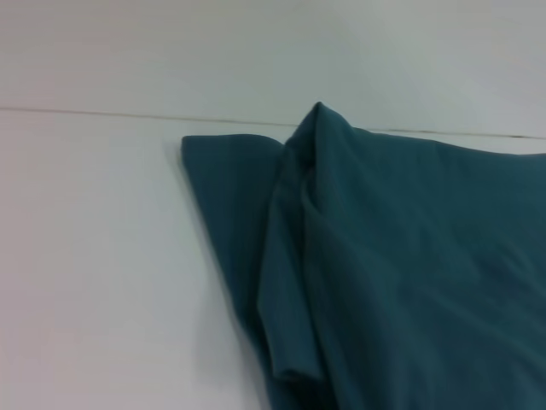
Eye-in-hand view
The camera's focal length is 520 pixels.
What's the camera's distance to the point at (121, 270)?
24.1 centimetres.
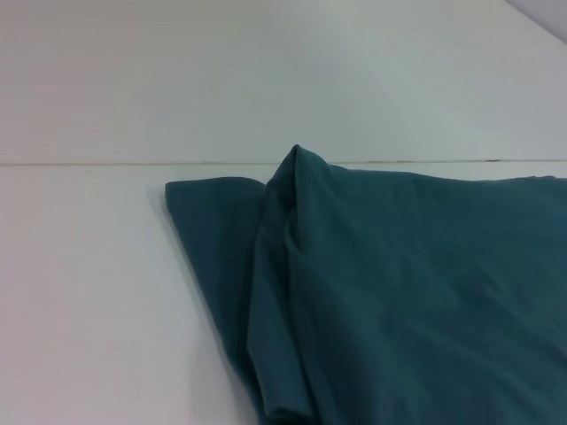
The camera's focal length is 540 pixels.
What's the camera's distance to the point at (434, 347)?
29.5 centimetres.
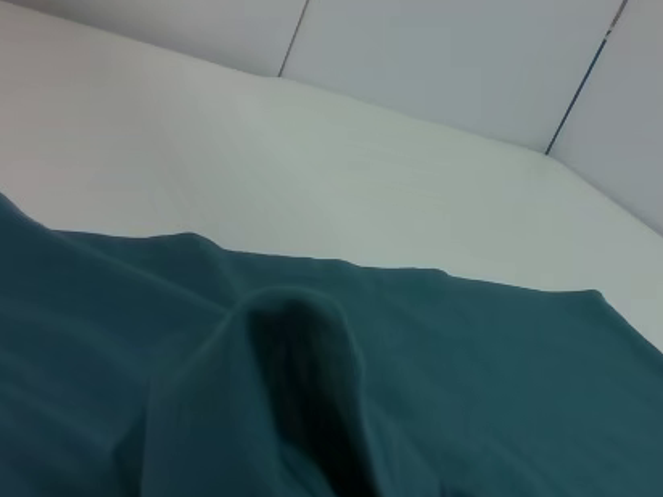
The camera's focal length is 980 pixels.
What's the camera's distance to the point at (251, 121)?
80.8 centimetres.
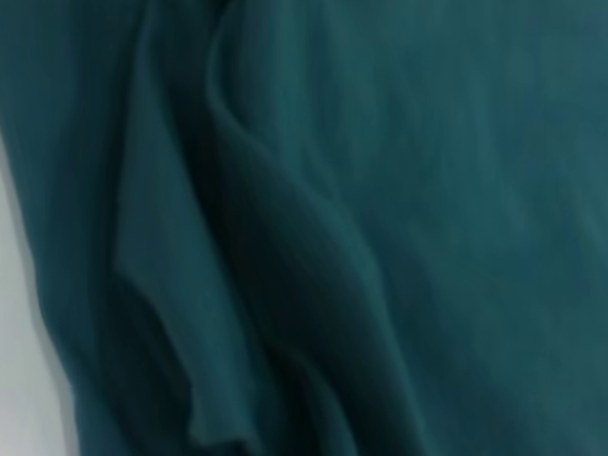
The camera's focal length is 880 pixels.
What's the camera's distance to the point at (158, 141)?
20.7 centimetres.
